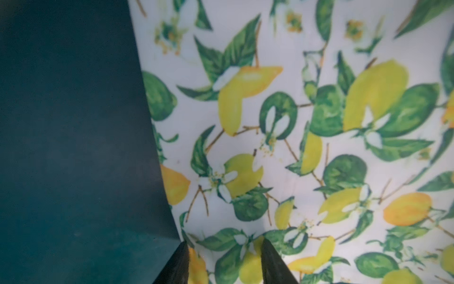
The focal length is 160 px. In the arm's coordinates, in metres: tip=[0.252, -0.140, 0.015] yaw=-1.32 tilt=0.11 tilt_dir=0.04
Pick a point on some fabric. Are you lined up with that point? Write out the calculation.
Fabric: at (301, 104)
Where the gripper would land: (222, 244)
Gap right in the picture ≈ 0.033 m
Gap up in the picture ≈ 0.074 m
Picture right, in the arm's axes = (cos(yaw), sin(yaw)) = (cos(-1.32), sin(-1.32)) = (0.248, -0.969)
Picture up, in the arm's axes = (-sin(yaw), cos(yaw)) = (0.969, 0.248)
Move = gap right · picture right + gap up · picture up = 0.033 · (0.248, -0.969) + 0.074 · (0.969, 0.248) = (0.080, -0.014) m
Goal = tip + move = (0.252, -0.140) + (0.080, -0.014) = (0.332, -0.154) m
Length of the move = √(0.080² + (-0.014)²) = 0.081 m
Lined up (within 0.02 m)? 0.081 ≥ 0.02, so no
